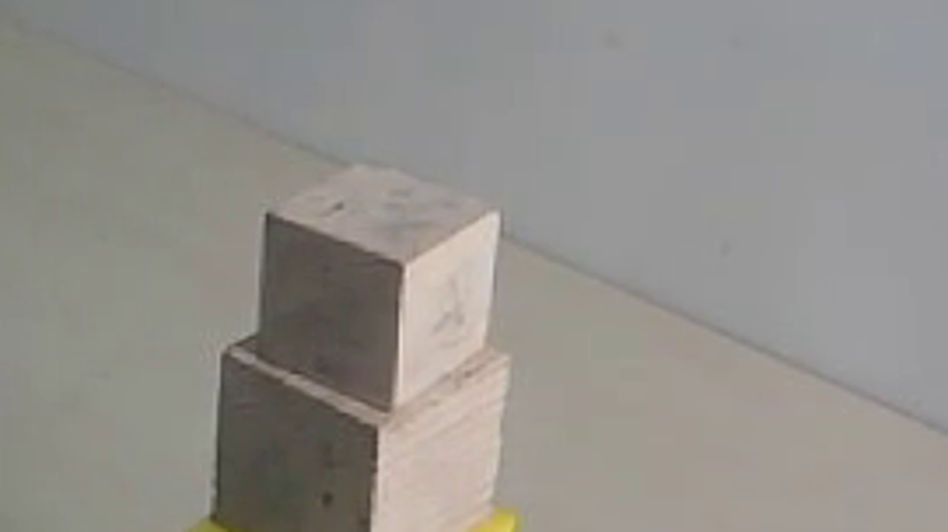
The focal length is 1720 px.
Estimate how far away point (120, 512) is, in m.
0.655
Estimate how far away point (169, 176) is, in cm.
91.6
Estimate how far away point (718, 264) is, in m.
0.847
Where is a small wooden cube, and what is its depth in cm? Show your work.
Pixel: (379, 253)
Endpoints: (259, 274), (492, 300)
Apparent size = sqrt((492 - 259)^2 + (300 - 274)^2) = 234 px
Physical size ≈ 5.5 cm
Distance = focal length * physical size / apparent size = 1720 * 5.5 / 234 = 40.4 cm
